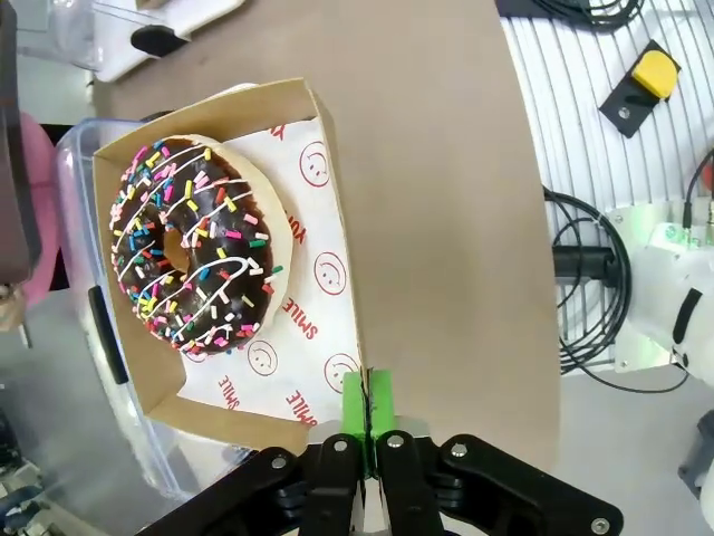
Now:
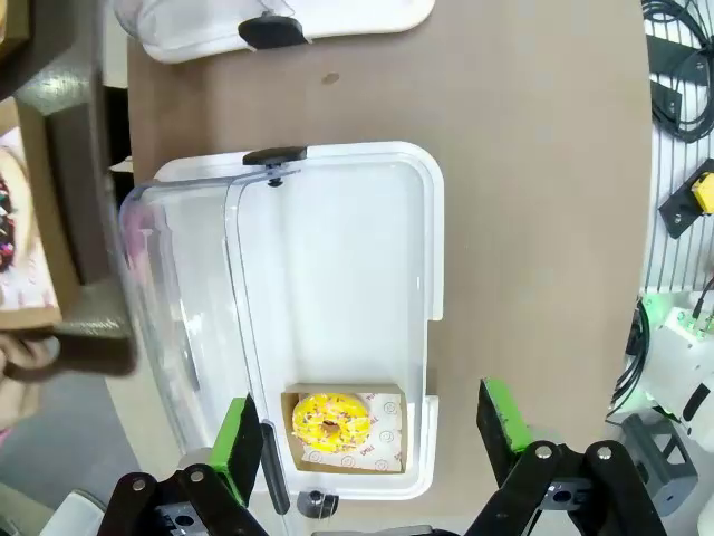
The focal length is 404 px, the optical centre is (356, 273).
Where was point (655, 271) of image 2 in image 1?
[620, 183]
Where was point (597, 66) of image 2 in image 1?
out of view
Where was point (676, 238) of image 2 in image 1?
[633, 137]
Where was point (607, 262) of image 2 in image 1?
[481, 145]
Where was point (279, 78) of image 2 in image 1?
[175, 71]
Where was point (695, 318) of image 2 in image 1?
[688, 229]
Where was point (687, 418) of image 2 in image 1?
[678, 339]
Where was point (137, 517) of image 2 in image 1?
on the gripper
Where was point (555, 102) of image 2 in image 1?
[375, 11]
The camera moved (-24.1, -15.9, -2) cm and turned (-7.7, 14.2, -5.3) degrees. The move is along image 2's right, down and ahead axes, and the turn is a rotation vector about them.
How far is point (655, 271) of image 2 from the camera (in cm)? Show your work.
Match in image 1: (620, 183)
Lens distortion: too large to triangulate
Estimated depth: about 53.7 cm
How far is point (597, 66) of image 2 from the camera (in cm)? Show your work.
Match in image 1: out of view, so can't triangulate
Estimated depth: about 33.3 cm
